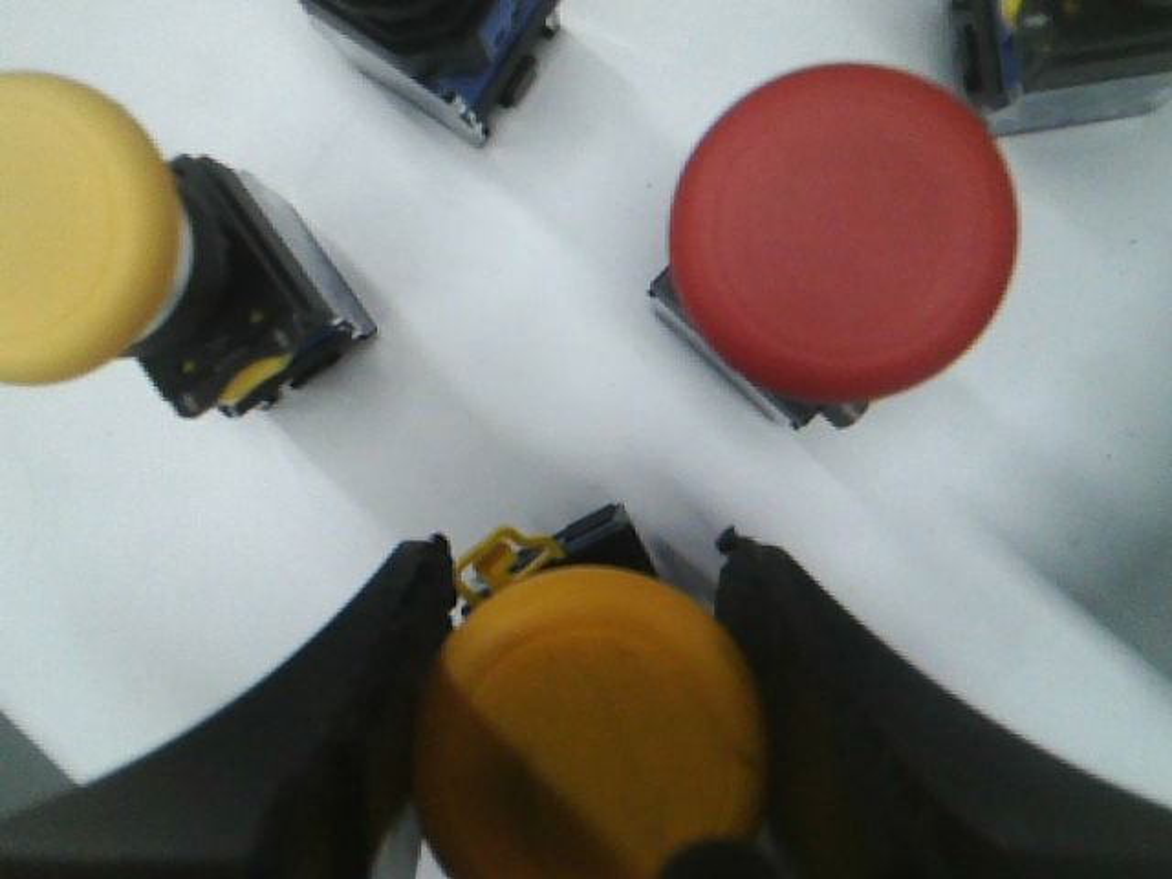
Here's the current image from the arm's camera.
Query: The red button located at (845, 211) less wide than 27 mm?
Result: No.
Query: What's the z-distance of the red button located at (845, 211) from the camera in millimeters? Use a full sentence.
Result: The camera's distance to the red button located at (845, 211) comes out to 100 mm.
